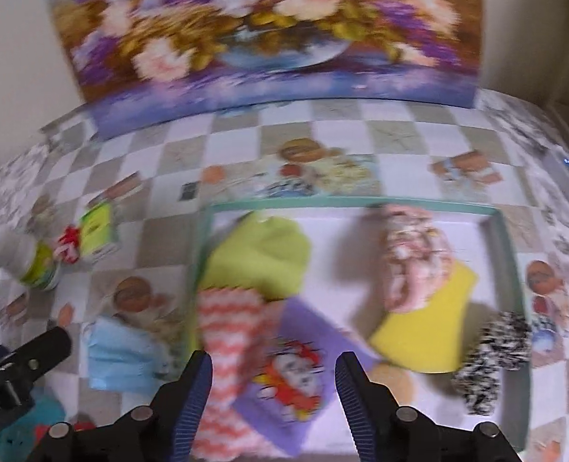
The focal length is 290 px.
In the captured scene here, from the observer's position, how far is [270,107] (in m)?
0.383

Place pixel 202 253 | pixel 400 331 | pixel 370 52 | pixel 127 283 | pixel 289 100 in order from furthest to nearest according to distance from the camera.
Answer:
1. pixel 289 100
2. pixel 370 52
3. pixel 127 283
4. pixel 202 253
5. pixel 400 331

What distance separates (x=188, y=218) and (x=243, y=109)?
18.4 centimetres

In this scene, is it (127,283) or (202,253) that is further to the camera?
(127,283)

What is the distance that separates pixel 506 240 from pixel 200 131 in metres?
0.386

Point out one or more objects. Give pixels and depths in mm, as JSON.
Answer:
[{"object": "tray", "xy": [509, 249], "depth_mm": 223}, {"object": "black-and-white scrunchie", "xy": [490, 364], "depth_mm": 165}]

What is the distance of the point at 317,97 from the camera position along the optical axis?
37.7 centimetres

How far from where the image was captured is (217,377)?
0.626 feet

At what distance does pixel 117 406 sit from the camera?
0.214 meters

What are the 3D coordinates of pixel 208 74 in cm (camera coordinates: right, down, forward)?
(-9.9, -22.0, 35.4)

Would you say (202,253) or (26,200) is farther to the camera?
(26,200)

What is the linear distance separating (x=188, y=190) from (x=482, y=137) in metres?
0.392

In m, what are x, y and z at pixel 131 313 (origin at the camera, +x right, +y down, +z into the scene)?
(-0.157, 0.080, 0.261)

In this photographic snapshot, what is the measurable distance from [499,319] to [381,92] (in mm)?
320

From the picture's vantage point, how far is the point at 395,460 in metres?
0.053

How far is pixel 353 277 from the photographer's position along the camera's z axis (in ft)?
0.824

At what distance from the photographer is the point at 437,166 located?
305mm

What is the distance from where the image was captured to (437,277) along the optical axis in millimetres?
184
